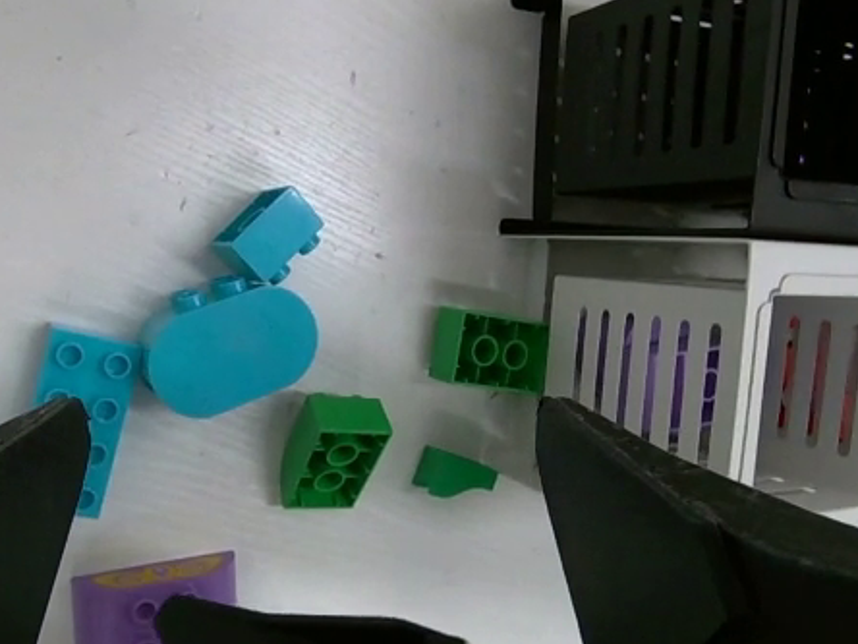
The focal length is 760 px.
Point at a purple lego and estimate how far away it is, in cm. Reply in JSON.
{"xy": [118, 602], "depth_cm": 27.6}
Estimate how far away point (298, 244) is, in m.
0.275
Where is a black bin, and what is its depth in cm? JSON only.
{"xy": [758, 68], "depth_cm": 22.7}
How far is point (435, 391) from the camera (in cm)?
34.0
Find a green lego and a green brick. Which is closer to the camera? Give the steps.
Green lego: pixel (341, 432), depth ~ 28.6 cm
Green brick: pixel (449, 474), depth ~ 33.0 cm
Depths: 28.6 < 33.0
Closer to the camera: green lego
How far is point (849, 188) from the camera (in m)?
0.241
